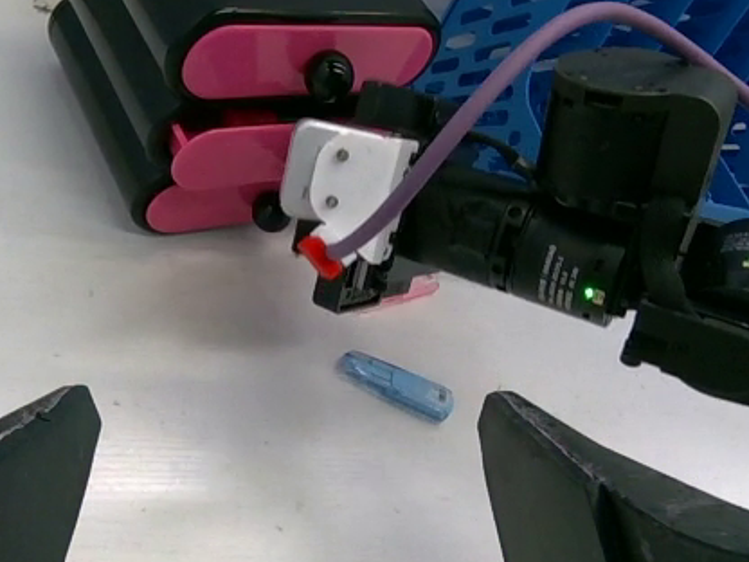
### I need the width of the small round black knob at [330, 80].
about 2.8 centimeters

